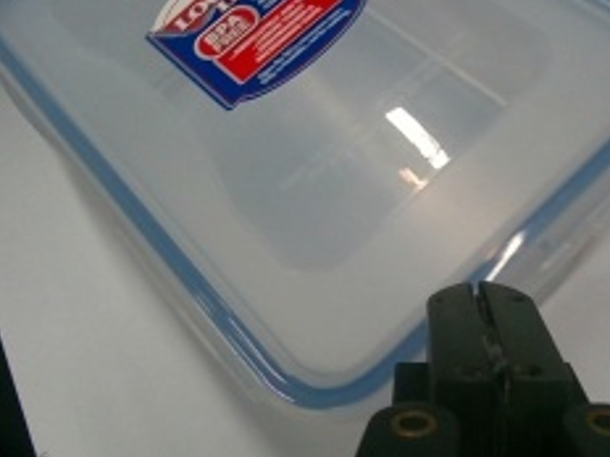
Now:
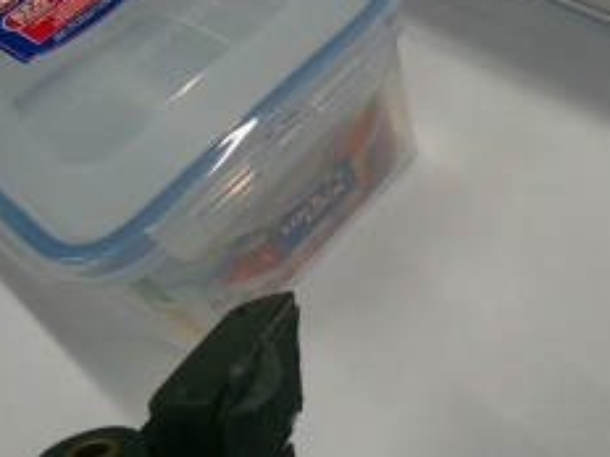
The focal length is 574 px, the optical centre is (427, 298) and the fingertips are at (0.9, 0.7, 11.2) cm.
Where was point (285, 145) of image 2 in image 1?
[549, 267]
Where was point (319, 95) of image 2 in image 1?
[598, 210]
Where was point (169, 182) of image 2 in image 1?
[422, 308]
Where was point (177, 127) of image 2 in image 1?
[420, 231]
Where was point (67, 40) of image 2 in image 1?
[276, 84]
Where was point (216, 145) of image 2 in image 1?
[478, 264]
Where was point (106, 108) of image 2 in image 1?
[330, 193]
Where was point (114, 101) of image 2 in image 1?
[338, 183]
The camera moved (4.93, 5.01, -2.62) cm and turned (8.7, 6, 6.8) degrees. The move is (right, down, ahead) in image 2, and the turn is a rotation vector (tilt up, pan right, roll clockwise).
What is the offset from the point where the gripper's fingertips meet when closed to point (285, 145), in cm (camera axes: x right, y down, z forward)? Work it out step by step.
In image 1: (549, 267)
Lens distortion: small
With the camera's turn undone = (549, 267) rotated by (-8.7, -6, -6.8) degrees = (488, 344)
Shift in x = 488 - 285 = 203 px
Pixels from centre = 488 - 427 = 61 px
Depth = (focal length · move right - pixels from centre · move ahead) / shift = (574 · 4.93 - 61 · (-2.62)) / 203 = (2829.82 - (-159.82)) / 203 = 2989.64 / 203 = 14.7 cm
Right of the camera = (x - centre x) · depth / focal length = (285 - 427) · 14.7 / 574 = -3.6 cm
Down from the camera = (y - centre y) · depth / focal length = (145 - 298) · 14.7 / 574 = -3.9 cm
From the fingertips = (right, down, depth) - fingertips = (-3.6, -3.9, 14.7) - (0.9, 0.7, 11.2) = (-4.5, -4.6, 3.5) cm
Between the fingers? no
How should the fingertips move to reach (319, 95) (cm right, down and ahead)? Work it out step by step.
In image 1: (598, 210)
Lens distortion: small
With the camera's turn undone = (598, 210) rotated by (-8.7, -6, -6.8) degrees = (526, 283)
Shift in x = 526 - 319 = 207 px
Pixels from centre = 526 - 427 = 99 px
Depth = (focal length · move right - pixels from centre · move ahead) / shift = (574 · 4.93 - 99 · (-2.62)) / 207 = (2829.82 - (-259.38)) / 207 = 3089.2 / 207 = 14.9 cm
Right of the camera = (x - centre x) · depth / focal length = (319 - 427) · 14.9 / 574 = -2.8 cm
Down from the camera = (y - centre y) · depth / focal length = (95 - 298) · 14.9 / 574 = -5.3 cm
From the fingertips = (right, down, depth) - fingertips = (-2.8, -5.3, 14.9) - (0.9, 0.7, 11.2) = (-3.7, -6.0, 3.7) cm
Between the fingers? no
